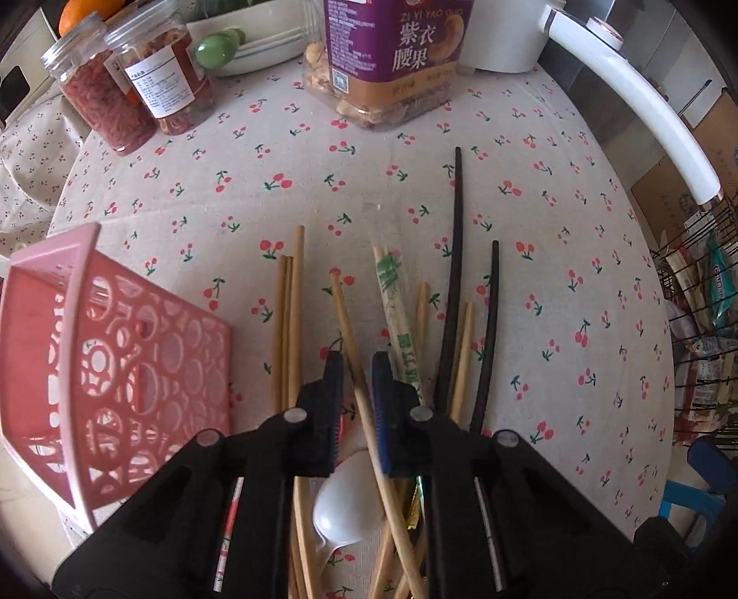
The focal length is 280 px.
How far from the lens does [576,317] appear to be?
0.135 m

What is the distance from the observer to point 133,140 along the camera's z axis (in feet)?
0.541

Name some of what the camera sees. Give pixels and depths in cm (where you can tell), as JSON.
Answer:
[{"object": "white spoon", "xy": [351, 498], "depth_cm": 10.3}, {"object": "long handle", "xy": [645, 114]}, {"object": "pink perforated basket", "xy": [116, 369]}, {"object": "cashew jar", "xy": [392, 60], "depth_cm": 11.4}]

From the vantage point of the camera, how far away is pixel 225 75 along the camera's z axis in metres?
0.185

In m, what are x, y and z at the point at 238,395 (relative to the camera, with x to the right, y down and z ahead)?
(-0.059, 0.053, 0.126)

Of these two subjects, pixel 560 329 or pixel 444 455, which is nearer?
pixel 444 455

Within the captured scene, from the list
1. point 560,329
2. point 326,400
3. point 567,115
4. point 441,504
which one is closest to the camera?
point 441,504

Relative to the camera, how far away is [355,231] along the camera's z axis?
150 millimetres

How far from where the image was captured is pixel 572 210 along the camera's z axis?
156 millimetres

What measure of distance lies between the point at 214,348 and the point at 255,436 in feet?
0.206

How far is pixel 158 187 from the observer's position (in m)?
0.161

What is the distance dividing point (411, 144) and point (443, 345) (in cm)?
12.8

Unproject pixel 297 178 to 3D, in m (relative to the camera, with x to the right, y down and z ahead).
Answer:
(-0.036, -0.067, 0.160)

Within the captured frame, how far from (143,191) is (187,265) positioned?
0.087 metres

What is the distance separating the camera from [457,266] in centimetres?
14.1

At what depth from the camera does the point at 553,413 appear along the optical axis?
12.0 cm

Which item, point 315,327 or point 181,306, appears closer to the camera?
point 181,306

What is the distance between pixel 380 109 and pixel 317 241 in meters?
0.094
